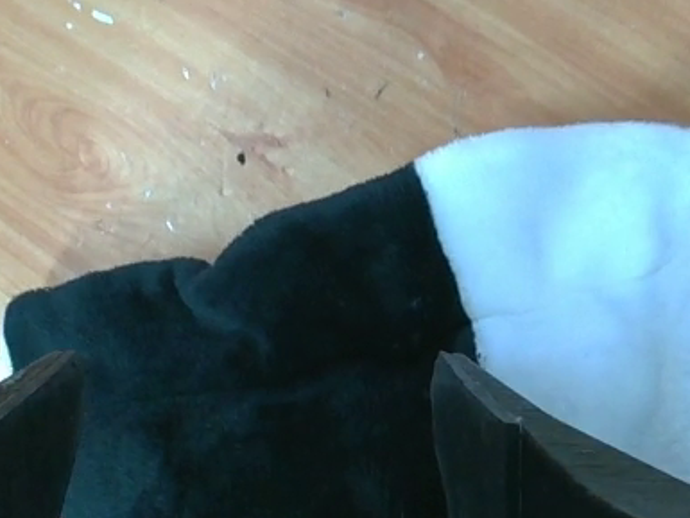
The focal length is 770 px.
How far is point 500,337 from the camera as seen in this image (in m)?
0.174

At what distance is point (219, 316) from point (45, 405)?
0.079 metres

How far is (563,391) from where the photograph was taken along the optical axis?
6.28 inches

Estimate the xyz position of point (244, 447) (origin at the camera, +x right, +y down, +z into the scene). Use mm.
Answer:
(-24, 45, 180)

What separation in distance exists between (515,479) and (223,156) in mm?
198

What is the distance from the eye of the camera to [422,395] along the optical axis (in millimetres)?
181

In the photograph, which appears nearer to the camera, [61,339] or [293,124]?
[61,339]

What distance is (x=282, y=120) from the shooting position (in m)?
0.270

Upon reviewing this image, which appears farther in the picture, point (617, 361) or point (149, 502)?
point (149, 502)

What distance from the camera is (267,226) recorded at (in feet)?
0.657

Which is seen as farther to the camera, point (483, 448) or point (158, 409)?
point (158, 409)

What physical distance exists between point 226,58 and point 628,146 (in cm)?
14.5

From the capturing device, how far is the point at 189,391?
0.636 ft

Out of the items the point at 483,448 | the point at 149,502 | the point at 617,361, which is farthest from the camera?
the point at 149,502

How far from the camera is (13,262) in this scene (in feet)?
0.949

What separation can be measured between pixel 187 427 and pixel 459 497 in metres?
0.083

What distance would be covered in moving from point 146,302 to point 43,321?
3.6 centimetres

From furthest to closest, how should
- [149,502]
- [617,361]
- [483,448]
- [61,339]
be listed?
[61,339] → [149,502] → [617,361] → [483,448]

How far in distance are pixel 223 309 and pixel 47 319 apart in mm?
62

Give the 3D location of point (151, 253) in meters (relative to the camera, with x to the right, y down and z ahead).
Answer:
(-0.072, -0.002, 0.281)

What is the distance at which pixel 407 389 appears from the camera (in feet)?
0.598

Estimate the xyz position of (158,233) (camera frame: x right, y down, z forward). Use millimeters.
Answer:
(-69, -9, 280)

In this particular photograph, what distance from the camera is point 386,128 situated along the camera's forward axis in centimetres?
26.5
